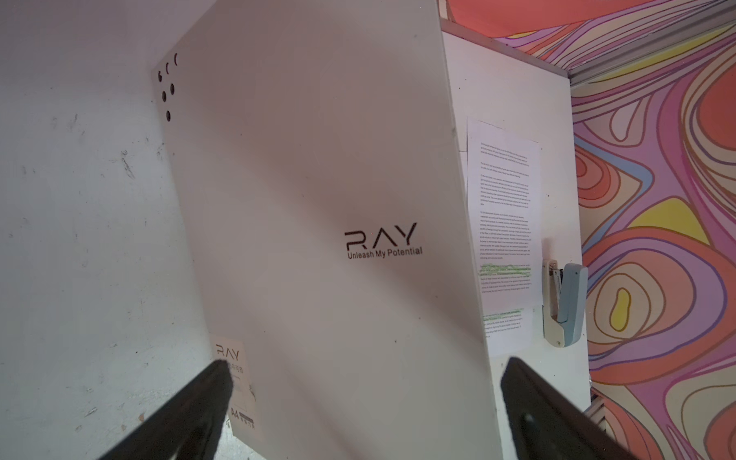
<question>Which is closer: the spot at pixel (x=558, y=280), the spot at pixel (x=63, y=58)?</question>
<answer>It looks like the spot at pixel (x=63, y=58) is nearer.</answer>
<question>Which is closer: the spot at pixel (x=375, y=221), the spot at pixel (x=168, y=278)?</question>
<answer>It looks like the spot at pixel (x=375, y=221) is nearer.</answer>
<question>Can you tell if the spot at pixel (x=142, y=347) is more than 600mm away from the camera? Yes or no?</question>
<answer>no</answer>
<question>Guess how far the spot at pixel (x=92, y=224) is from the lens.</question>
<answer>Roughly 213mm.</answer>
